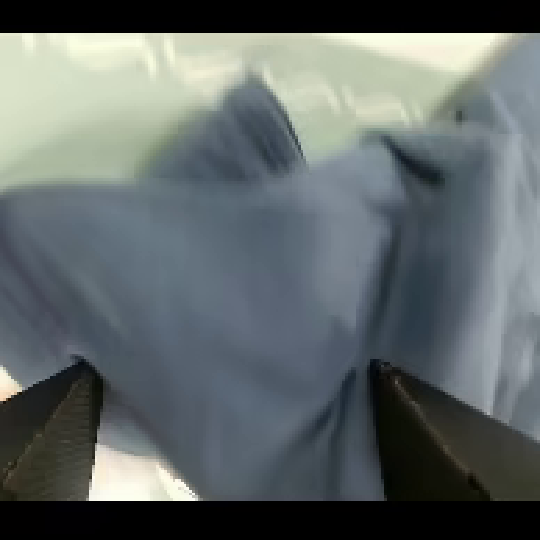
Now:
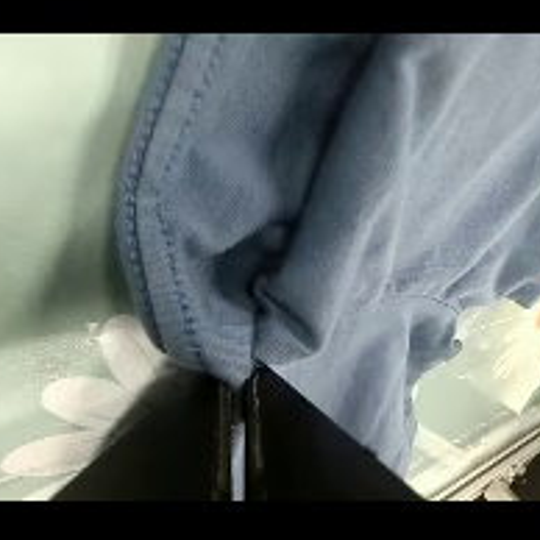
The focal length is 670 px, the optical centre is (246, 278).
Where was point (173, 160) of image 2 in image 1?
out of view
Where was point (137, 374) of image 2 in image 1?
out of view
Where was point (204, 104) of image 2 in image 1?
out of view
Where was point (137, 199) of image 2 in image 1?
out of view
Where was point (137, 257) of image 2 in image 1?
out of view
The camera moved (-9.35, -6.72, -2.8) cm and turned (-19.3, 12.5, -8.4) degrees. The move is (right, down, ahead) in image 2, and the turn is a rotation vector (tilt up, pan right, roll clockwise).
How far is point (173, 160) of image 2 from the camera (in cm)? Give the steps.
In image 1: out of view, so can't triangulate
Depth by eye ≈ 13.9 cm
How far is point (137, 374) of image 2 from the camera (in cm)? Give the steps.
In image 1: out of view, so can't triangulate
Depth by eye ≈ 18.2 cm
